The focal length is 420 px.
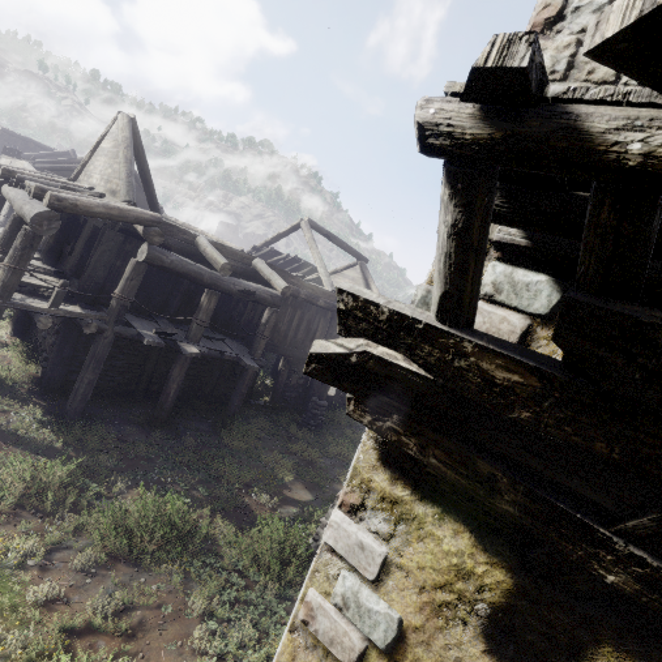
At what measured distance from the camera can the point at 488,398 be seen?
8.91 ft

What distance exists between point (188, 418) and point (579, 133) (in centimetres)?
1405

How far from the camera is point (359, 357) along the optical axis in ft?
10.1

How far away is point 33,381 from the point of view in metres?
12.7

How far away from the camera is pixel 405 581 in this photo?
3.86 m

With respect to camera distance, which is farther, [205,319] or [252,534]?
[205,319]

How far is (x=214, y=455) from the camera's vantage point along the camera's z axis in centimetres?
1229

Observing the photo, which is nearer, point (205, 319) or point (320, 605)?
point (320, 605)

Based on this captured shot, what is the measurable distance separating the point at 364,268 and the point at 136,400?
1514 centimetres

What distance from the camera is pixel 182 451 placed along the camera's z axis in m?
11.9

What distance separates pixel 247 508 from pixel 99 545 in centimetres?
378

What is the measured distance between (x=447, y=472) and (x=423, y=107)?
8.86 feet

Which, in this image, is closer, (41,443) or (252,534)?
(252,534)

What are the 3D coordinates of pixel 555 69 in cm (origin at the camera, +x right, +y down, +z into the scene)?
(202, -234, 367)

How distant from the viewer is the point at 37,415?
10.9m

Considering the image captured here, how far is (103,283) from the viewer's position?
1276cm

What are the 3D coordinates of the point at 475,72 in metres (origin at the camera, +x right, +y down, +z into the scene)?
(0.59, -1.05, 1.68)

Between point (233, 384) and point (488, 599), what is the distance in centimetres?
1418

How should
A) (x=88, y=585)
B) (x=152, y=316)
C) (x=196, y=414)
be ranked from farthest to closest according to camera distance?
(x=196, y=414), (x=152, y=316), (x=88, y=585)

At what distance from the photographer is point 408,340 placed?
2980 millimetres

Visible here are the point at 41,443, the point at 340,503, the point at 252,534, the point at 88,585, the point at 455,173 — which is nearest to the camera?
the point at 455,173

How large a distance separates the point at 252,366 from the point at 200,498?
436 centimetres

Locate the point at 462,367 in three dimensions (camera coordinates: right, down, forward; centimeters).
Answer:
(88, 24, 275)
